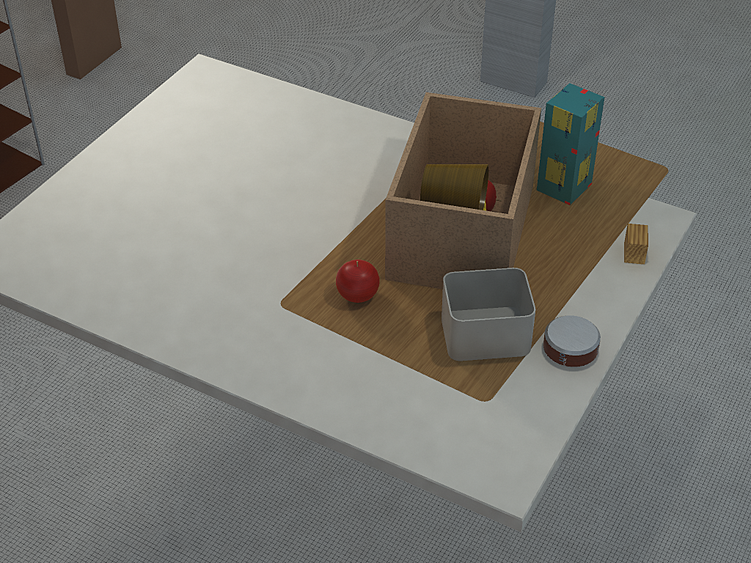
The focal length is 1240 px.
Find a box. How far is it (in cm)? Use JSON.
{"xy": [569, 143], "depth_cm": 209.3}
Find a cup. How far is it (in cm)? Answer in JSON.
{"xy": [455, 185], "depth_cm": 195.7}
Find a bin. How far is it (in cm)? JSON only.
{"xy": [485, 303], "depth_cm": 197.3}
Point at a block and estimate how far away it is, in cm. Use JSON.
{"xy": [636, 243], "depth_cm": 203.3}
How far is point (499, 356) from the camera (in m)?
1.903
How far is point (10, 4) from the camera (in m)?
4.189
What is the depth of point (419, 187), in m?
2.172
